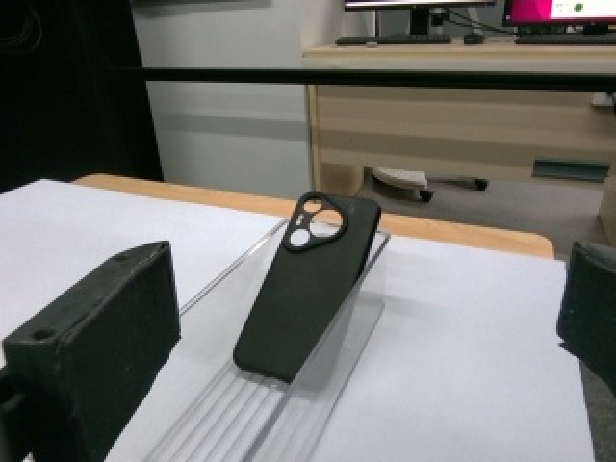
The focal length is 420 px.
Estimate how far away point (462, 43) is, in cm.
148.5
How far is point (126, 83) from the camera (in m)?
1.523
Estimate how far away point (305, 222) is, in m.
0.362
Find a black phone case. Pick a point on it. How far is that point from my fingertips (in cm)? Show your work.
Where the fingertips would meet: pixel (362, 255), depth: about 11.2 cm
Black phone case: pixel (318, 264), depth: about 33.6 cm
Forward = object depth - fingertip depth = 33.6 - 11.2 = 22.4 cm
Right of the fingertips: about -1.8 cm
Down from the fingertips: about 2.1 cm
Distance = sqrt(forward^2 + right^2 + down^2) = sqrt(22.4^2 + (-1.8)^2 + 2.1^2) = 22.6 cm
